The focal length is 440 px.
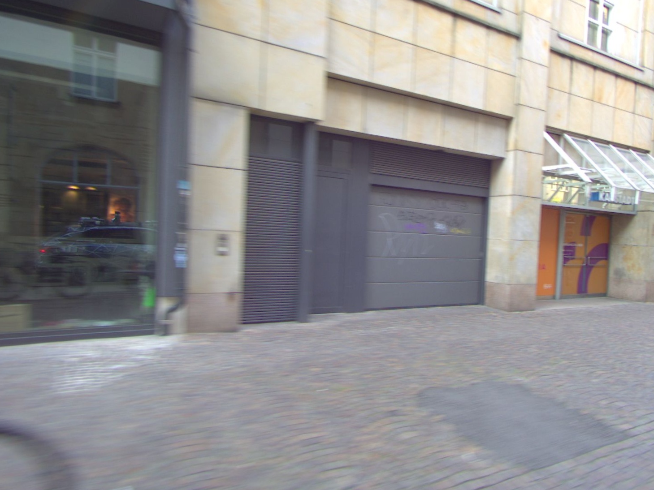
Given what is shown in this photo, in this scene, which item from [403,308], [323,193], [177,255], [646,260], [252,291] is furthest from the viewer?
[646,260]

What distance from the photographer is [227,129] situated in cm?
626

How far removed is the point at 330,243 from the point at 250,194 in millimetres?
1812

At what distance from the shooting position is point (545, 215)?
11.0m

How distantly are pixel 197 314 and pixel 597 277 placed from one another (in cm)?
1122

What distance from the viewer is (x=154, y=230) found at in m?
5.85

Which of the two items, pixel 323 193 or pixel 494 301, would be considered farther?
pixel 494 301

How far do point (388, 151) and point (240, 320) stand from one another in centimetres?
399

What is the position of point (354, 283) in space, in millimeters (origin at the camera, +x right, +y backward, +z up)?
(511, -8091, -682)

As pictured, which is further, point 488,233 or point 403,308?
point 488,233

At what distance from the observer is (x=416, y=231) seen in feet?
29.0

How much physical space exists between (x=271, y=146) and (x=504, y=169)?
5.05 meters

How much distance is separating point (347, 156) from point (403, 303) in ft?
9.85

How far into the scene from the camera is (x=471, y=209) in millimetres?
9460

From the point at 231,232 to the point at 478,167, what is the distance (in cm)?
565

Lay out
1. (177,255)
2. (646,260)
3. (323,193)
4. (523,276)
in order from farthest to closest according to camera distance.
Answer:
(646,260), (523,276), (323,193), (177,255)

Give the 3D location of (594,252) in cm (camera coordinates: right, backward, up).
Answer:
(754, -1203, -20)

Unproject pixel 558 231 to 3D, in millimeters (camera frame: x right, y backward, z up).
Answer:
(6027, -11157, 338)

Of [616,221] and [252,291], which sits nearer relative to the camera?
[252,291]

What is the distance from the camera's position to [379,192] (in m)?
8.33

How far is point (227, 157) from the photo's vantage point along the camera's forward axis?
6.26 m

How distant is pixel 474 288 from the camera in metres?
9.62

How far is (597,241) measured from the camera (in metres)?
12.1
